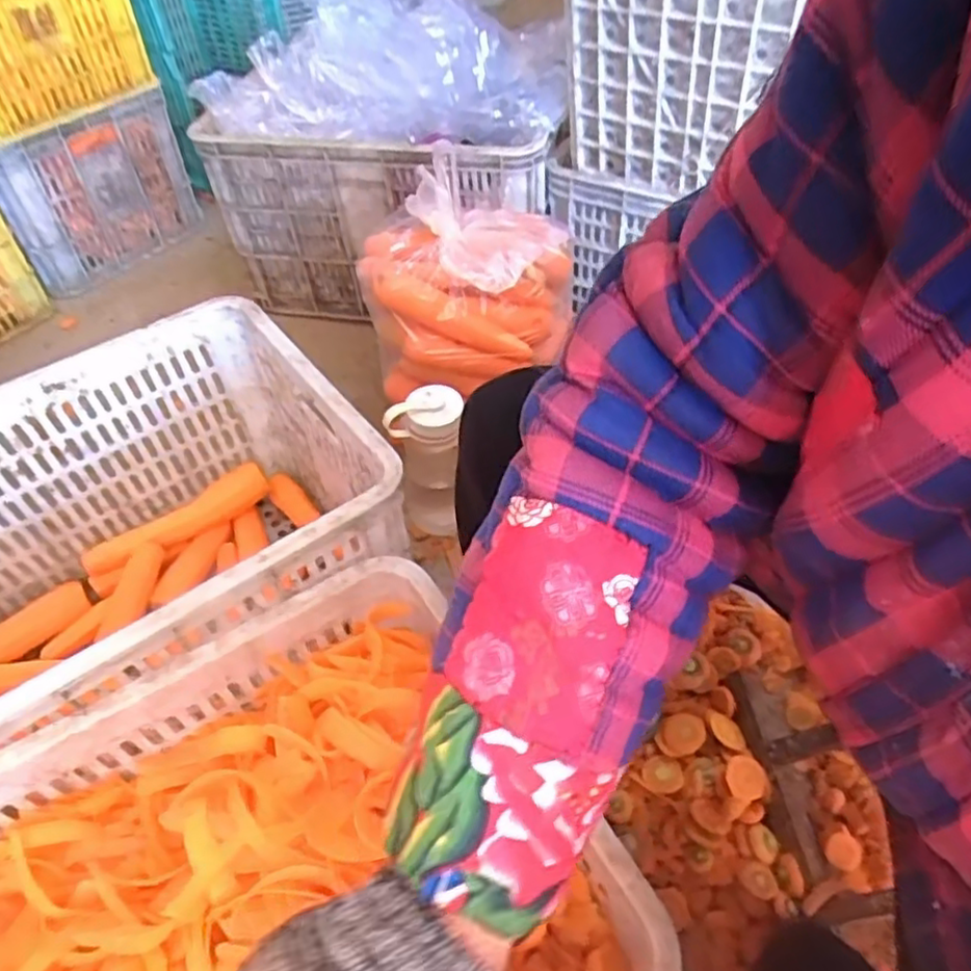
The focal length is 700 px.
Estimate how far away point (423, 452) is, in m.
0.810
